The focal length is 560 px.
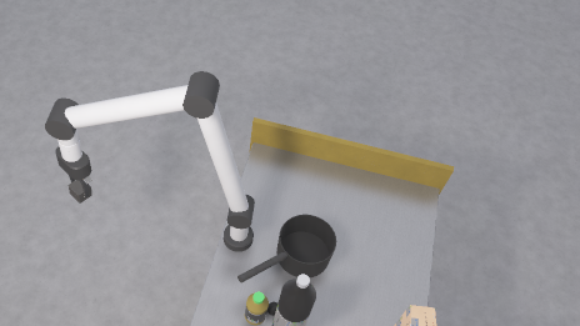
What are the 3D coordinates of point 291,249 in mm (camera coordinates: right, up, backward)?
(6, -267, -1723)

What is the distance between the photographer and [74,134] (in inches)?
53.32

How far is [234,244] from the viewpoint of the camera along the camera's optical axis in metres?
1.672

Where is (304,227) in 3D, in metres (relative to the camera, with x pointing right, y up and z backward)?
(0.045, -0.204, -1.752)

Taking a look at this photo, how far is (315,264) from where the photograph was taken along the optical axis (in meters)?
1.602

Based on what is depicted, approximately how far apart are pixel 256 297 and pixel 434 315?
1.500ft

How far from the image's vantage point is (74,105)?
53.45 inches

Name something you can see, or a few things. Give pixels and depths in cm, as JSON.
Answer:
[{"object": "pot", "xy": [303, 246], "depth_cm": 173.4}, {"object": "bottle", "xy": [293, 309], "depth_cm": 135.5}]

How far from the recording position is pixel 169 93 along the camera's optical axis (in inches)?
49.38

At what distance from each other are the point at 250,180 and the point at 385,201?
45.3 cm

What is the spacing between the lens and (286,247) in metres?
1.723

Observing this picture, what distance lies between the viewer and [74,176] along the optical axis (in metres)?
1.470

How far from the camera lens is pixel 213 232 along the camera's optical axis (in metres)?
2.786
